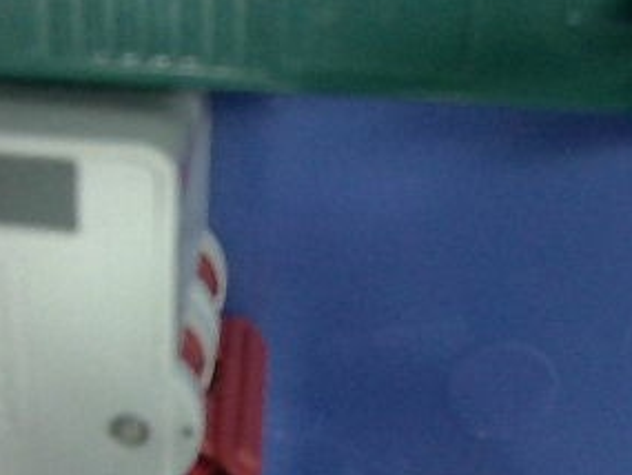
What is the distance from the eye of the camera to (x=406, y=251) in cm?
13.4

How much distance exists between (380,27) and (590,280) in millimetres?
60

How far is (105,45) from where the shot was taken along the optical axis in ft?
0.30

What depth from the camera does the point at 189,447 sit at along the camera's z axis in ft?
0.34

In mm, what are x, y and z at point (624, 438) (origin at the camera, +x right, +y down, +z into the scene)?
(45, 29, 147)

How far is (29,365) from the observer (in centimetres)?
9.9

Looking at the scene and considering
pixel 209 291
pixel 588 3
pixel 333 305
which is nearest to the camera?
pixel 588 3

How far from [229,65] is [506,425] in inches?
3.02

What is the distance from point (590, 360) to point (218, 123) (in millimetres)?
61

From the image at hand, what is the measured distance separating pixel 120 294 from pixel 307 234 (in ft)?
0.13

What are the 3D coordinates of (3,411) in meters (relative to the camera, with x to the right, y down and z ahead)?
(-0.030, 0.017, 0.102)

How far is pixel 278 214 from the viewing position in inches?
5.18

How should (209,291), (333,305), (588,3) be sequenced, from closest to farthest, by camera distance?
(588,3), (209,291), (333,305)

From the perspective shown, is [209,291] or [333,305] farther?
[333,305]

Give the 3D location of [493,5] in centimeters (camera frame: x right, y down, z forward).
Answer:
(1.5, -2.0, 9.0)

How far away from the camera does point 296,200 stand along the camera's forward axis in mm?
131

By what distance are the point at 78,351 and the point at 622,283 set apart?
0.07 m

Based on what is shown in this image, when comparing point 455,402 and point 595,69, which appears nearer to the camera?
point 595,69

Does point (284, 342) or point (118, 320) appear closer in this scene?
point (118, 320)

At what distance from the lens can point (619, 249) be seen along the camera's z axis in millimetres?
134

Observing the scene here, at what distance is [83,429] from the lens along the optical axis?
0.10 metres

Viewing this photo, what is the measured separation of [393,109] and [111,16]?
0.144 ft

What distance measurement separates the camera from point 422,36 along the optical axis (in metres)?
0.09
